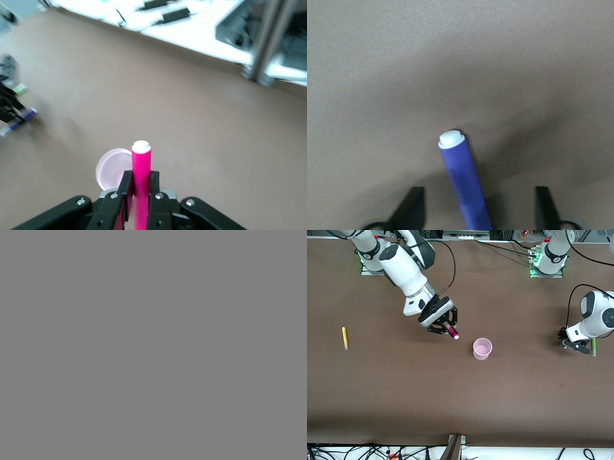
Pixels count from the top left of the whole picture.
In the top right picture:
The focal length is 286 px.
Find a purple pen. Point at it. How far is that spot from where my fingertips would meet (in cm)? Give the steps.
Where the fingertips would meet: at (479, 200), depth ≈ 16.4 cm
Purple pen: at (469, 196), depth ≈ 15.6 cm
Forward = object depth - fingertip depth = 15.6 - 16.4 = -0.8 cm
Right of the fingertips ≈ -0.5 cm
Down from the fingertips ≈ -0.5 cm
Straight-line distance = √(forward² + right² + down²) = √((-0.8)² + (-0.5)² + (-0.5)²) = 1.1 cm
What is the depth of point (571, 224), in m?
0.113
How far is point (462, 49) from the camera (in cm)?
15.2
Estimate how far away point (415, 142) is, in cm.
16.2
